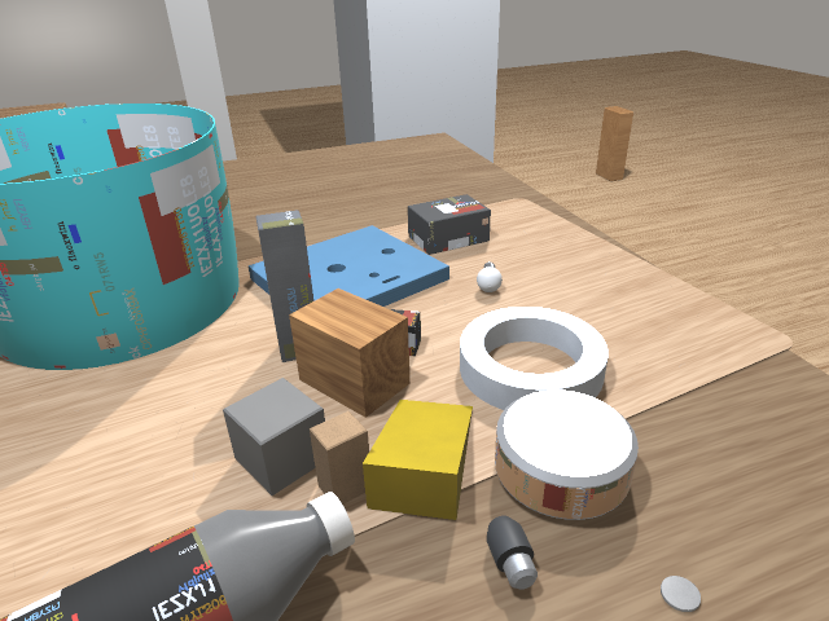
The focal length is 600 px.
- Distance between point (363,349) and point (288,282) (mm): 95
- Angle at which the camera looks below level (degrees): 32
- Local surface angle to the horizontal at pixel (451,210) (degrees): 1
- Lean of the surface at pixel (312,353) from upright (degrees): 0
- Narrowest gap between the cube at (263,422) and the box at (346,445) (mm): 14
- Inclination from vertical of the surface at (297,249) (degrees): 0
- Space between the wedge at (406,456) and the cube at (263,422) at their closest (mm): 34
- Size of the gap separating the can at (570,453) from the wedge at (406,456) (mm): 19
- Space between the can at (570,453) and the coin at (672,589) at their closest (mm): 45
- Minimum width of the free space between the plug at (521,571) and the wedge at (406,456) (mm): 21
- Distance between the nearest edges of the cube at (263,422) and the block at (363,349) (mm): 39
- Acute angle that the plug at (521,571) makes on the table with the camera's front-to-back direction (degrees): 12
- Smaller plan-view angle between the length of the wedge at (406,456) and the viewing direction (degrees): 11
